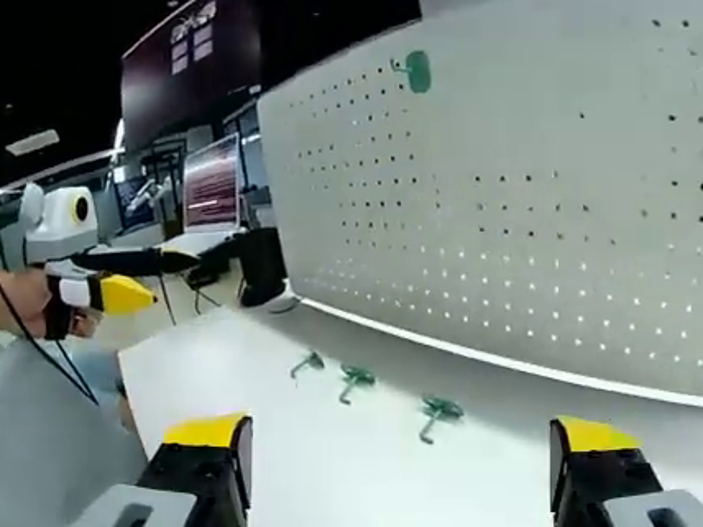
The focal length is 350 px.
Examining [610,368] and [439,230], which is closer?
[610,368]

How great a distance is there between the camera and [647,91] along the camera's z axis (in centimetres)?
16.2

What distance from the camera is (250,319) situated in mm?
600

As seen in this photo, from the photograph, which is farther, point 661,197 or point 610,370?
point 610,370

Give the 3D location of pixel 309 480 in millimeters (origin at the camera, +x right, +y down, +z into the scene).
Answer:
(-40, 182, 251)

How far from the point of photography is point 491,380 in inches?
12.91

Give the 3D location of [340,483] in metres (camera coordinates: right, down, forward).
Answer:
(-0.014, 0.179, 0.243)

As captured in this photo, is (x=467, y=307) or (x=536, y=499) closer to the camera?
(x=536, y=499)

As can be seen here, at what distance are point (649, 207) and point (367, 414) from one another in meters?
0.316

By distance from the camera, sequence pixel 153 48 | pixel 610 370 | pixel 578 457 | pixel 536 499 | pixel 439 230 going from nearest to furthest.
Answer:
1. pixel 578 457
2. pixel 536 499
3. pixel 610 370
4. pixel 439 230
5. pixel 153 48

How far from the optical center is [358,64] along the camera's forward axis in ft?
1.176

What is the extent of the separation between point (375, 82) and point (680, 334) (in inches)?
15.74

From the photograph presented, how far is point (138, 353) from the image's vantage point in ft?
1.732

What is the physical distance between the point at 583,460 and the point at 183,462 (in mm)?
102

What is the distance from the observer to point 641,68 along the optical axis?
0.158 m

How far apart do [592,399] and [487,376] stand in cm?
11.7

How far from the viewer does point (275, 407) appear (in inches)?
13.99

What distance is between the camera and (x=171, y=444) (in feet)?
0.250

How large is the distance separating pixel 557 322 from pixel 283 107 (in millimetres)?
473

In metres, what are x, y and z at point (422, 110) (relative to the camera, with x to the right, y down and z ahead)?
(0.069, -0.154, 0.320)

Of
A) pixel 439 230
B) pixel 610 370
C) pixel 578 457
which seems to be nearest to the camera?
pixel 578 457

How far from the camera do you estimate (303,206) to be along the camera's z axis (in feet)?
1.742

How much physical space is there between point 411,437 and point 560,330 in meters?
0.173
